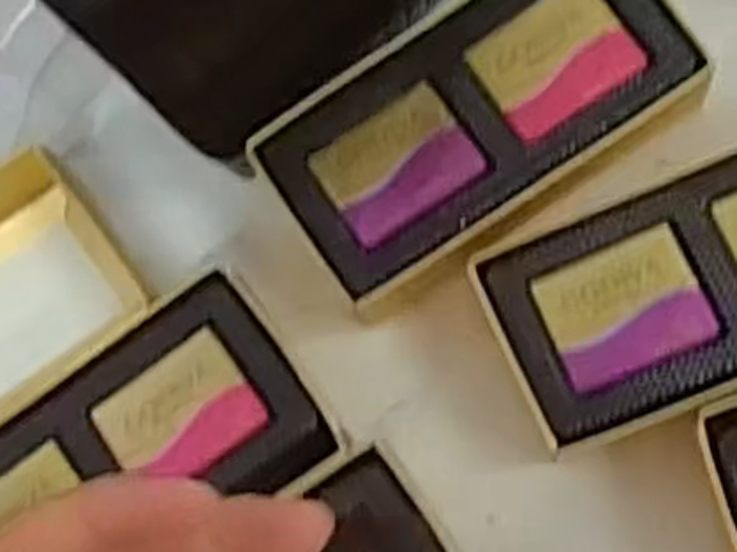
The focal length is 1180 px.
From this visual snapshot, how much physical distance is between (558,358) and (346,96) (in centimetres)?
9.2

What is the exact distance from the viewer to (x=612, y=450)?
1.044 feet

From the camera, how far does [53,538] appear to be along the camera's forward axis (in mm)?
206

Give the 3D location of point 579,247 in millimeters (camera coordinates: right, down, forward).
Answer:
(55, -7, 305)

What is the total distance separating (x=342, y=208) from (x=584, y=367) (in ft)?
0.249

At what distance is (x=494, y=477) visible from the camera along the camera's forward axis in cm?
32.3

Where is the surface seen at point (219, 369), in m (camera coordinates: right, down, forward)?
(-0.039, 0.025, 0.310)

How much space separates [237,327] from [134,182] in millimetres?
73

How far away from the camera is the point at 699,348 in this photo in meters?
0.292

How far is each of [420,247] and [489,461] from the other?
6.3 cm

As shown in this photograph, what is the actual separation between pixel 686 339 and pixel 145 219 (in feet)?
0.533

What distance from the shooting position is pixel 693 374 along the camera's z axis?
0.290m

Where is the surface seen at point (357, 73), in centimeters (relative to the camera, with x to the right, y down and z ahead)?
(-0.3, -5.5, 32.4)

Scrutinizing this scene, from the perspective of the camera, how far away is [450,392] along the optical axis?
32.9 centimetres

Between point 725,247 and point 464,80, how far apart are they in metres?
0.082

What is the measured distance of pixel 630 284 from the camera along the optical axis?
299 mm

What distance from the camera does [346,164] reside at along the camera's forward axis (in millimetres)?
321

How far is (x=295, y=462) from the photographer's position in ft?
0.980
